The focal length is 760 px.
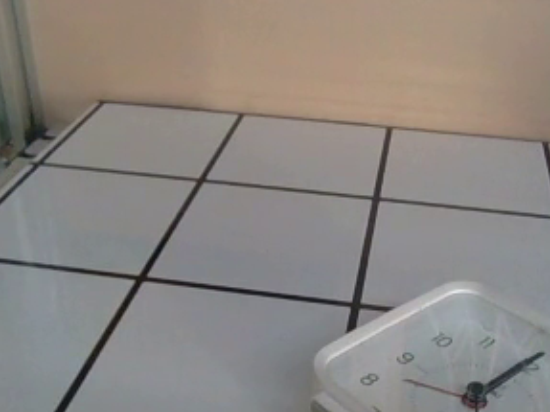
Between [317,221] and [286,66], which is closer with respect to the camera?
[317,221]

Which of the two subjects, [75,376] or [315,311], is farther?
[315,311]

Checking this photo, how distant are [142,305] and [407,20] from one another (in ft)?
0.821

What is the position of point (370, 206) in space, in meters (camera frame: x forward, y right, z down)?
(0.415, 0.052, 0.001)

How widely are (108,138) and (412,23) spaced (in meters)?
0.203

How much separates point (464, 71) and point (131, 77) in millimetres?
221

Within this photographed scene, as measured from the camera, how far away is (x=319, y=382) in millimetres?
244

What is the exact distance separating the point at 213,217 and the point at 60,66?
199mm

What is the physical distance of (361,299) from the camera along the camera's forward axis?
34.1 centimetres

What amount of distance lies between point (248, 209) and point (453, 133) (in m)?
0.166

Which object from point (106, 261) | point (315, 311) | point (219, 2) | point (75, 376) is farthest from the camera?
point (219, 2)

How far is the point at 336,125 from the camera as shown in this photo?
0.508 metres

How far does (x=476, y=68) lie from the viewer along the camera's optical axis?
476mm

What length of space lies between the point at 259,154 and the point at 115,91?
0.128 metres

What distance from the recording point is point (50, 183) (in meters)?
0.436

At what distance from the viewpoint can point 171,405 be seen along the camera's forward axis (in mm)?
280

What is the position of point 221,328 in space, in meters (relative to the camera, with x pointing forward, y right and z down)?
(0.322, -0.023, 0.053)

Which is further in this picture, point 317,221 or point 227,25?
point 227,25

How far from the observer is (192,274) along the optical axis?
0.358 meters

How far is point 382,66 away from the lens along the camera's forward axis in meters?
0.487

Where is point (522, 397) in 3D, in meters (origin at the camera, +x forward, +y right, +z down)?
(0.236, 0.079, 0.061)

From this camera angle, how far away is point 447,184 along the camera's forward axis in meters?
0.435

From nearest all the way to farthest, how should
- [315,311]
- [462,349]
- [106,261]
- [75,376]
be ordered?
[462,349] < [75,376] < [315,311] < [106,261]
